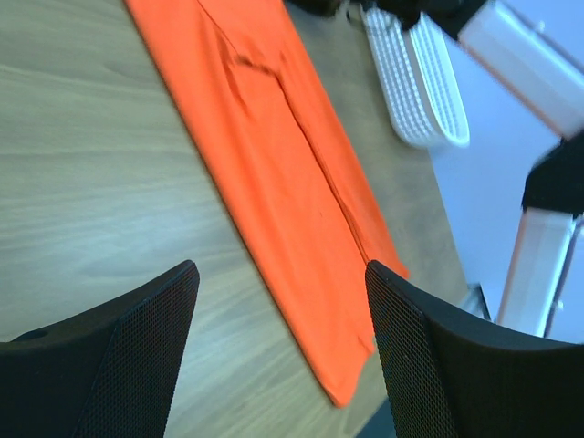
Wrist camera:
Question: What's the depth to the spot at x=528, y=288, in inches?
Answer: 16.8 in

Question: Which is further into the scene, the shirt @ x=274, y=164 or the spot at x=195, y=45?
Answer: the shirt @ x=274, y=164

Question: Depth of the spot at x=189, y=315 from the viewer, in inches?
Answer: 5.5 in

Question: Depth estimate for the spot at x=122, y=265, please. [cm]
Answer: 24.5 cm

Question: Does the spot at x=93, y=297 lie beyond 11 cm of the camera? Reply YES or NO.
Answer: YES

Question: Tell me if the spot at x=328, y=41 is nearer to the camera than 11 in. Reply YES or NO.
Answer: NO

